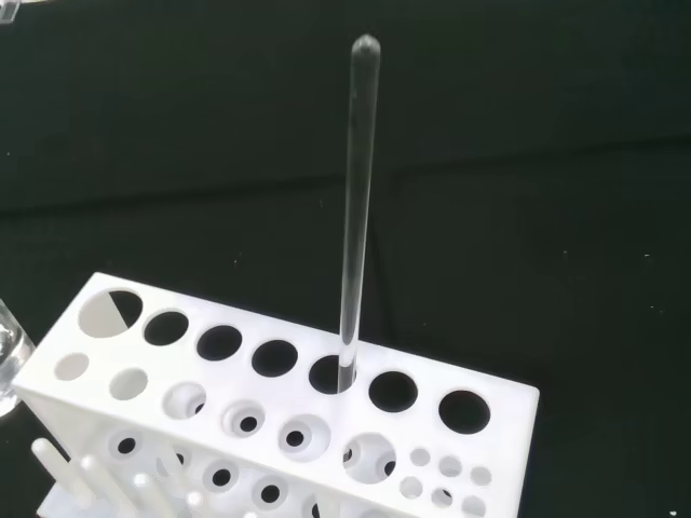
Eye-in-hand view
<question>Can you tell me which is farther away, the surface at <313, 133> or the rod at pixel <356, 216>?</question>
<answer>surface at <313, 133></answer>
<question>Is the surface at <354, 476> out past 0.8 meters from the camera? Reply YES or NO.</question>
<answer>NO</answer>
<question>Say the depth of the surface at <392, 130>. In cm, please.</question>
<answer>55.3</answer>
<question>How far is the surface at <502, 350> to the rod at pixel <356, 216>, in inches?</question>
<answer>8.5</answer>
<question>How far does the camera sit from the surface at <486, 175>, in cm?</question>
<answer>51.0</answer>
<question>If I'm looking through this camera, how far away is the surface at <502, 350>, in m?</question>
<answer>0.405</answer>
